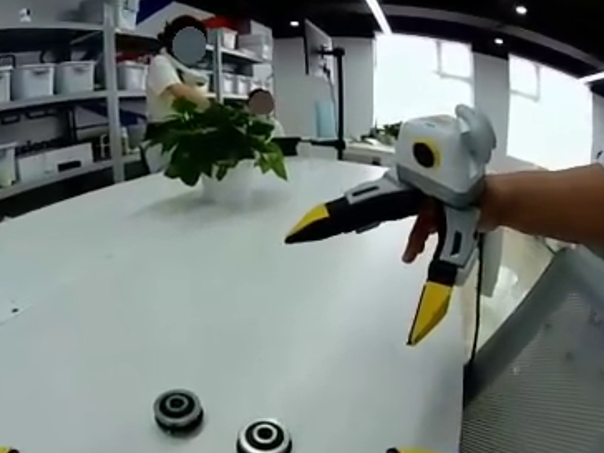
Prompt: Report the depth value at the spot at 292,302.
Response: Approximately 47.8 cm.

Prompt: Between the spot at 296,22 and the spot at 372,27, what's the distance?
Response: Approximately 126.1 cm.

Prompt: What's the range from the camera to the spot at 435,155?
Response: Approximately 26.9 cm.

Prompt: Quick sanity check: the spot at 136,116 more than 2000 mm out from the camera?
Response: Yes.

